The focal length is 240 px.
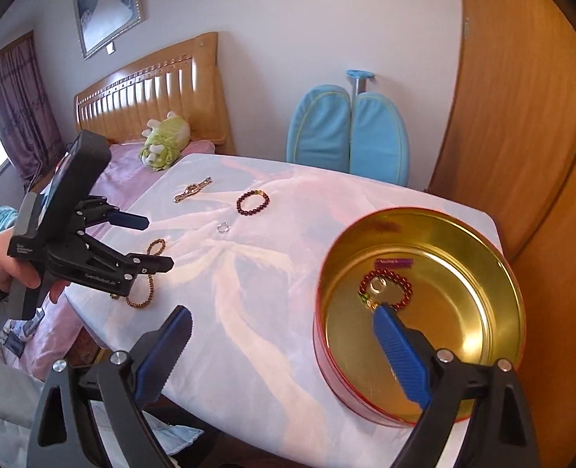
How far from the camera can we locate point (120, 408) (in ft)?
0.140

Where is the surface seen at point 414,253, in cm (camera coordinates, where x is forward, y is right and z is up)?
(32.6, 19.1, -2.9)

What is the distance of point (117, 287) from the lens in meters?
0.155

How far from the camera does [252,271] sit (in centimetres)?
33.8

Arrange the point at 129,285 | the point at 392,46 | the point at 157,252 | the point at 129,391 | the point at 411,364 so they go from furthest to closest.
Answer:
the point at 392,46 > the point at 157,252 > the point at 129,285 > the point at 411,364 > the point at 129,391

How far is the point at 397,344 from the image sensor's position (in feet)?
0.287

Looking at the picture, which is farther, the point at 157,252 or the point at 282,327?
the point at 157,252

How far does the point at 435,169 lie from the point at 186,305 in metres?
1.166

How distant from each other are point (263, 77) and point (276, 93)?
0.338 feet

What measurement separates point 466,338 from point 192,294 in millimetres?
387

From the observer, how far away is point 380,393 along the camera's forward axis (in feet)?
0.683

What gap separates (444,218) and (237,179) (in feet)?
1.320

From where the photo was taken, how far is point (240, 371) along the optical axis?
24.0 centimetres

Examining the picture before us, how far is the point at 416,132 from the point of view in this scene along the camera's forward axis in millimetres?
896

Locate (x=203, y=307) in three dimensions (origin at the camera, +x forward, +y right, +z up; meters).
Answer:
(0.301, -0.115, -0.099)

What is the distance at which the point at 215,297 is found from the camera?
0.310m

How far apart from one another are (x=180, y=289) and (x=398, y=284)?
310mm

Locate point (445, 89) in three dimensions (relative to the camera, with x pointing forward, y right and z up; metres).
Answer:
(0.694, 0.645, 0.598)

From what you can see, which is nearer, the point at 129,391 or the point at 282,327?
the point at 129,391

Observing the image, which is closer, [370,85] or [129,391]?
[129,391]

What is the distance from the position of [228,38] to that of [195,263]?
1075 mm

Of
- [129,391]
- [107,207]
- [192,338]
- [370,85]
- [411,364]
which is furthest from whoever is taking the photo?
[370,85]

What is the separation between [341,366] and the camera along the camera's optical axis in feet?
0.776
